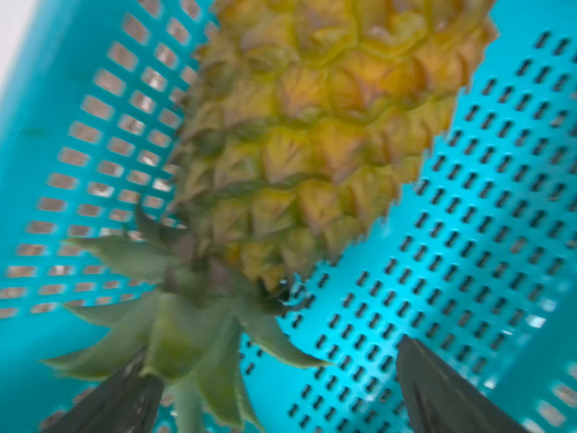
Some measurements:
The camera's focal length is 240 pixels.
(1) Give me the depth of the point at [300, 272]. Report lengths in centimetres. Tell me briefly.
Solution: The depth of the point at [300, 272] is 9.1 centimeters.
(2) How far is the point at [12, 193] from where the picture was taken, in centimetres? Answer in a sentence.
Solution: The point at [12, 193] lies at roughly 9.5 centimeters from the camera.
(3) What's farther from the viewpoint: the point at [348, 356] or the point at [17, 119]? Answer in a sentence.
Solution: Ranking the point at [348, 356] and the point at [17, 119] by depth, the farther comes out as the point at [348, 356].
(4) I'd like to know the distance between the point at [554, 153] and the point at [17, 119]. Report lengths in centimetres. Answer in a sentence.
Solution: The segment joining the point at [554, 153] and the point at [17, 119] has a length of 24.2 centimeters.
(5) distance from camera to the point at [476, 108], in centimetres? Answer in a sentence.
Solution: The point at [476, 108] appears at a camera distance of 13.9 centimeters.
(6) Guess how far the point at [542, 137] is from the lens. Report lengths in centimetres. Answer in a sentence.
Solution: The point at [542, 137] has a depth from the camera of 12.9 centimeters.
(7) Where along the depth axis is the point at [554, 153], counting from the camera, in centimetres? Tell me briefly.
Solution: The point at [554, 153] is at a depth of 13.0 centimeters.
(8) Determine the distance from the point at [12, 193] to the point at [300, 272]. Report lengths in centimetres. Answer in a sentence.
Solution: In the real scene, the point at [12, 193] and the point at [300, 272] are separated by 12.0 centimeters, point to point.
